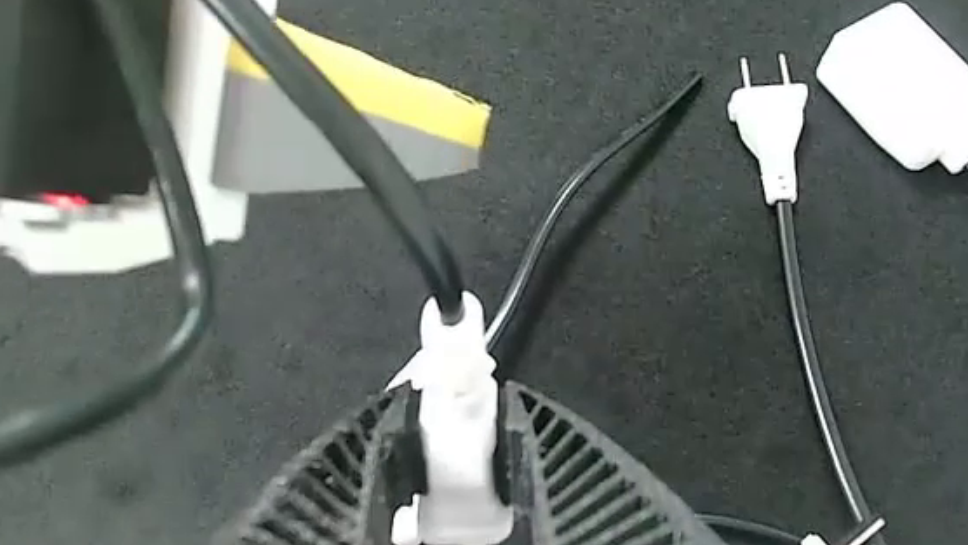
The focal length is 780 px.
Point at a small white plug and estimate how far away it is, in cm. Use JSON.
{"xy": [768, 114], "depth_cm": 26.1}
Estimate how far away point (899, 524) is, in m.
0.209
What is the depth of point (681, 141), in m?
0.267
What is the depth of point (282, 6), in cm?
30.5
